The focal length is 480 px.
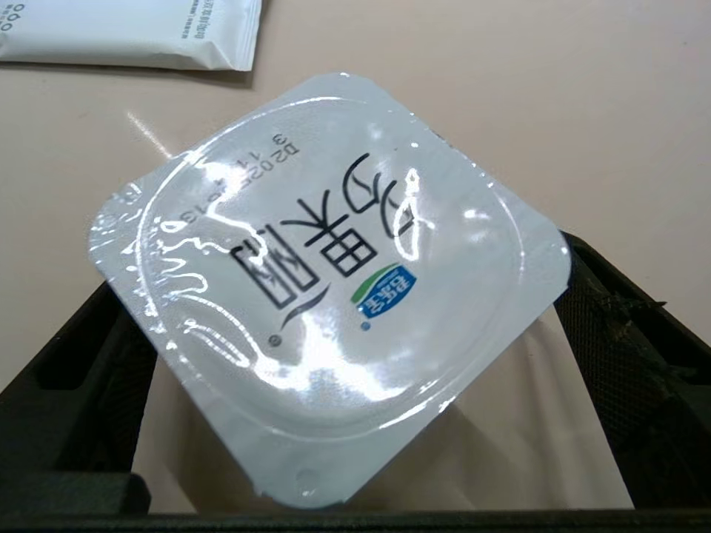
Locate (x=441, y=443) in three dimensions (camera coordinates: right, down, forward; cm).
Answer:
(2.2, 4.5, 12.4)

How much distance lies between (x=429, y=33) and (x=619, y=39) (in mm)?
77

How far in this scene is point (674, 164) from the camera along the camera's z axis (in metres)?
0.17

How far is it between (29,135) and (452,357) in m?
0.18

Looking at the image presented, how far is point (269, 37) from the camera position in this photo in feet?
0.65

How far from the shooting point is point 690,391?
7.6 centimetres

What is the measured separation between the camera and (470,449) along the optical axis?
0.12 metres

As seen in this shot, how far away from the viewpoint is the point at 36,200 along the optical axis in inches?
6.11

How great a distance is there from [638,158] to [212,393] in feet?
0.55

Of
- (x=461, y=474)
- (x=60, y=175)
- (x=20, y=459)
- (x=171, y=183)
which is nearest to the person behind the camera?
(x=20, y=459)

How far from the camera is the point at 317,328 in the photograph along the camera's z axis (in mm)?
74

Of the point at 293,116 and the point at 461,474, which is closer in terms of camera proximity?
the point at 293,116

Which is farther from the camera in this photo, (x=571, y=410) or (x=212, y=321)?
(x=571, y=410)

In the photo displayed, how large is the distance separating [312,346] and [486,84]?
0.15 metres

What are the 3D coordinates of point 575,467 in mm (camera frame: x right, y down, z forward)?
(55, 50, 123)

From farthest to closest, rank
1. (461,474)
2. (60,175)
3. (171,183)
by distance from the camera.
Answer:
(60,175) > (461,474) > (171,183)

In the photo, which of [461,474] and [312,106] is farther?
[461,474]

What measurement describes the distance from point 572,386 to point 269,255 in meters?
0.10

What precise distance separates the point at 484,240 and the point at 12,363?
0.431 feet

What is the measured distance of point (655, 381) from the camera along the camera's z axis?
80 mm

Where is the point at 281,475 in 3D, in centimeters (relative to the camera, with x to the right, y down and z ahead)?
(-1.0, 2.8, 6.3)

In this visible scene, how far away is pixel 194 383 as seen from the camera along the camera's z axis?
6.9 cm

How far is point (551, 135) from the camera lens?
17.6cm
